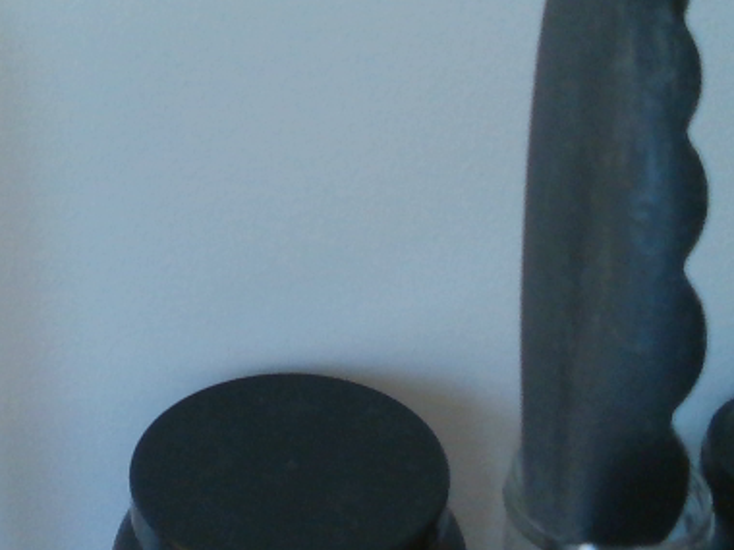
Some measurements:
Measured from the camera, the black-lidded jar at (290, 539) is 38.8 centimeters away.
The surface at (420, 74) is at a depth of 44.1 centimeters.
The vector from the surface at (420, 74) to the black-lidded jar at (290, 539) has a length of 17.7 centimeters.
The estimated depth of the surface at (219, 547) from the camera is 38.2 centimeters.
The nearer to the camera, of the surface at (85, 464) and the surface at (49, 18), is the surface at (49, 18).
The surface at (514, 147) lies at roughly 46.8 centimeters from the camera.
Going straight from the surface at (85, 464) to the surface at (49, 18) covers 19.0 centimeters.
